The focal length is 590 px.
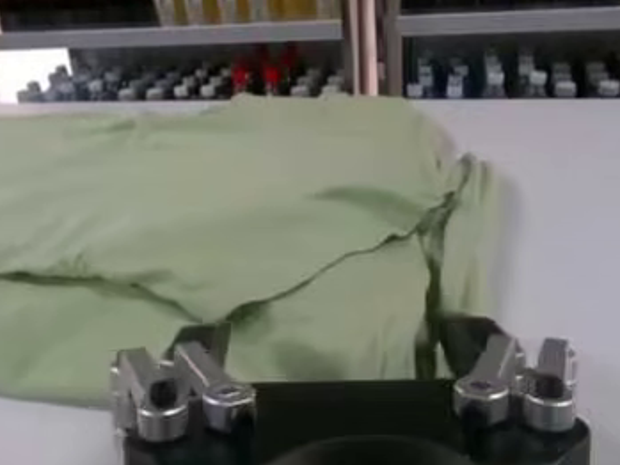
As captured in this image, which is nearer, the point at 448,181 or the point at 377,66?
the point at 448,181

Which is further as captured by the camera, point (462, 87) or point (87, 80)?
point (87, 80)

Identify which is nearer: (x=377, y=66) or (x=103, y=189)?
(x=103, y=189)

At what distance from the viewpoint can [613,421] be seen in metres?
0.22

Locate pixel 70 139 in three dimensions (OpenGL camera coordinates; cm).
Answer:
(-20.8, 8.1, -51.1)

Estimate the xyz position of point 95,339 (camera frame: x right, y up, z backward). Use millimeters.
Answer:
(-104, -51, -289)

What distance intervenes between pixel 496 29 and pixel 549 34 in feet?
0.85

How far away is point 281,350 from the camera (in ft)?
0.91

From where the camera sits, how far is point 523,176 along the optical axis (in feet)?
1.26

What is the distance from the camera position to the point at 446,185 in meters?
0.37

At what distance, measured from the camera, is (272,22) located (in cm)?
123.1

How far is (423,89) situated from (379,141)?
0.86 m

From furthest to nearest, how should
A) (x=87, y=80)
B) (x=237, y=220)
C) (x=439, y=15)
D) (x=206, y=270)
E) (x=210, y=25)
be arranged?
(x=87, y=80)
(x=210, y=25)
(x=439, y=15)
(x=237, y=220)
(x=206, y=270)

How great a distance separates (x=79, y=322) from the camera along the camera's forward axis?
0.30 meters

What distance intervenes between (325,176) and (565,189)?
0.15m

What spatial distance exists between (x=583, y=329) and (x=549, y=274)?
0.131 feet

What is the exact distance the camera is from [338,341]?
0.27m

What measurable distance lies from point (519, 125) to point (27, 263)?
36.1cm

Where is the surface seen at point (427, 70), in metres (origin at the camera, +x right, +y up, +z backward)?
(0.262, 0.363, -1.294)

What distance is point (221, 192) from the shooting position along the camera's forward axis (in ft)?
1.30

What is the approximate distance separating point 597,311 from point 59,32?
136.5 cm

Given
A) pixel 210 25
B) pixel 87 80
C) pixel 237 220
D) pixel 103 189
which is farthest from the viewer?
pixel 87 80

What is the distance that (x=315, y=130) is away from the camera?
471 mm
